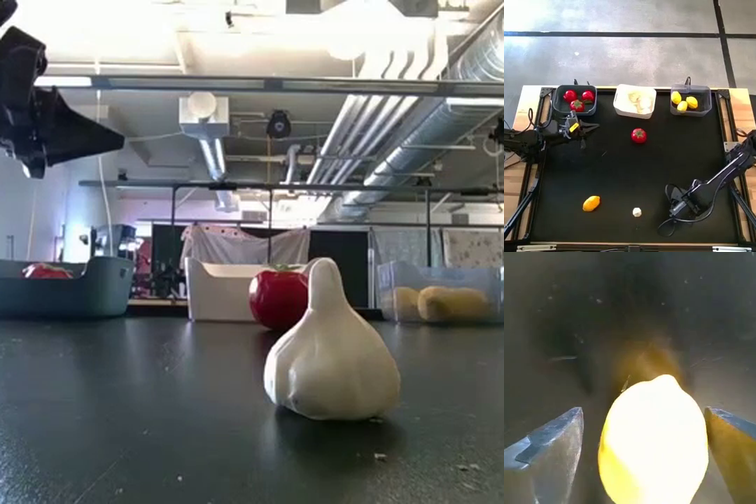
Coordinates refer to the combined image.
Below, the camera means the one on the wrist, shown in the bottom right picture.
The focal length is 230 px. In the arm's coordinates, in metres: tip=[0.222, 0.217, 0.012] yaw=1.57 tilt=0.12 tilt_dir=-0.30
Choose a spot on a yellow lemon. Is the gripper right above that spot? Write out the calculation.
Yellow lemon: pixel (654, 437)
Where the gripper would land: (649, 416)
Error right in the image ~ 0.001 m
Error up in the image ~ 0.000 m
Image right, in the arm's axes = (cos(yaw), sin(yaw)) = (cos(1.57), sin(1.57)) = (0.001, 1.000)
Image up, in the arm's axes = (-sin(yaw), cos(yaw)) = (-1.000, 0.001)
Move = error right * image right + error up * image up = 0.001 * (0.001, 1.000) + 0.000 * (-1.000, 0.001) = (0.000, 0.001) m
Goal = tip + move = (0.222, 0.217) + (0.000, 0.001) = (0.222, 0.218) m
Length of the move = sqrt(0.000**2 + 0.001**2) = 0.001 m
Lined up (within 0.02 m)? 0.001 < 0.02, so yes
